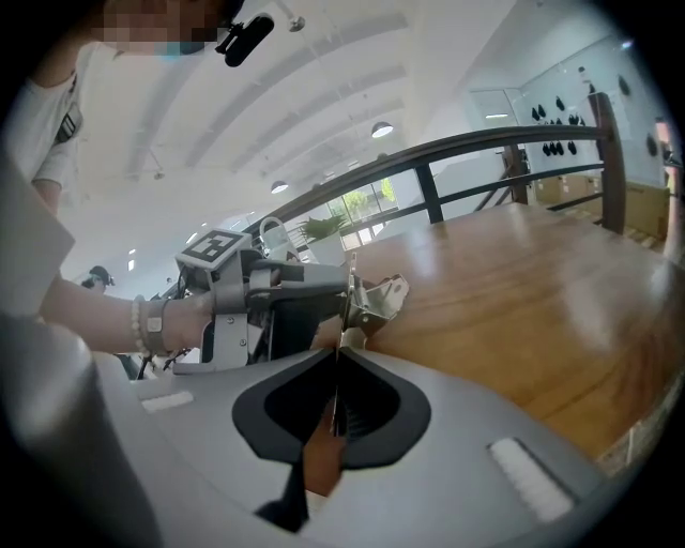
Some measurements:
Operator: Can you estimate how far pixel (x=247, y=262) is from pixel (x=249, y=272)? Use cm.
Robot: 1.0
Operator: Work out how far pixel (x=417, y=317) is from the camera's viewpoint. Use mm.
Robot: 181
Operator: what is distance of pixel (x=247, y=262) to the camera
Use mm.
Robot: 152
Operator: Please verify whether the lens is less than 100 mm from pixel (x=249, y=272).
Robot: no
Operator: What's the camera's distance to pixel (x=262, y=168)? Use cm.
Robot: 451.0
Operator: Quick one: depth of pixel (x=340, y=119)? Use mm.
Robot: 3406
